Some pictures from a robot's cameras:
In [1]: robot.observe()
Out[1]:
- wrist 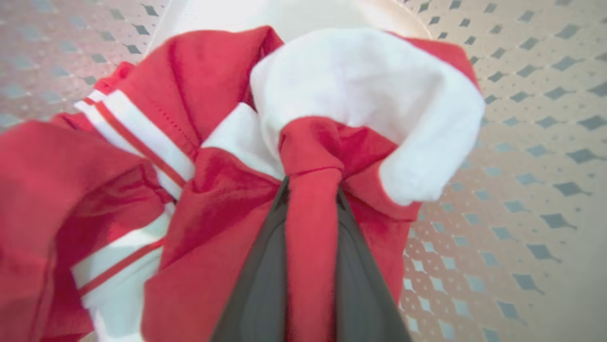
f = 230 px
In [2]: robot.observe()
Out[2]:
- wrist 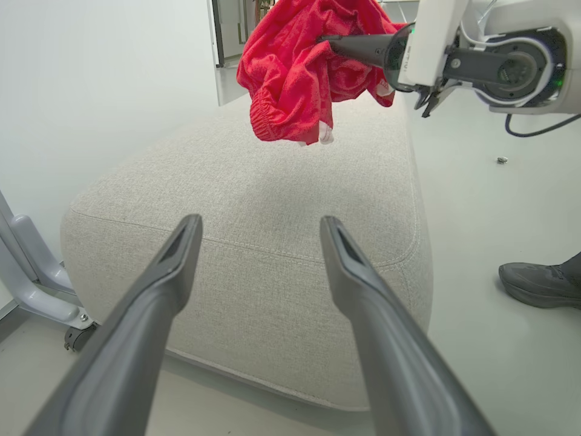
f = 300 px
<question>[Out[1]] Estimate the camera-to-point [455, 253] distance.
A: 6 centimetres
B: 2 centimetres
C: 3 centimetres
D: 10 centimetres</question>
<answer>D: 10 centimetres</answer>
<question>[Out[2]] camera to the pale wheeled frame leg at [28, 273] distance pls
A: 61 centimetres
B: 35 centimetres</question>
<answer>A: 61 centimetres</answer>
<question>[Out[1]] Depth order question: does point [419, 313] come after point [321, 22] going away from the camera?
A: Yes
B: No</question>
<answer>B: No</answer>
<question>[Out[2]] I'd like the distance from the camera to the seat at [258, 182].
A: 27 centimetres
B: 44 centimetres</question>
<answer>B: 44 centimetres</answer>
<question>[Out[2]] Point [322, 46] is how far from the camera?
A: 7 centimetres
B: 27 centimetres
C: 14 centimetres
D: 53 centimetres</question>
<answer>B: 27 centimetres</answer>
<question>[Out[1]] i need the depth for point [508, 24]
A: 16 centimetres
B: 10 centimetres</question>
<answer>B: 10 centimetres</answer>
